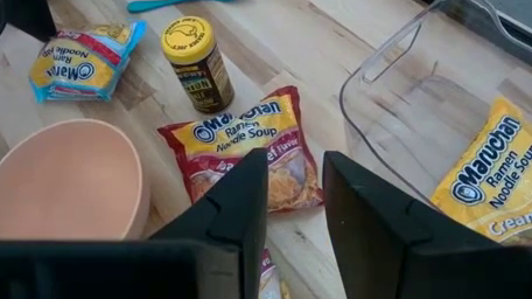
TCP to the pink bowl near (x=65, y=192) along tool axis:
0.22 m
the yellow ramen packet near (x=519, y=190) relative to gripper:
right: 0.19 m, down: 0.11 m and forward: 0.15 m
shift to point the gripper at the pink bowl:
left: 0.20 m and down: 0.16 m
left or right from the gripper to the yellow-lidded jar:
left
the yellow-lidded jar forward offset from fingertips along the approach axis:
0.24 m
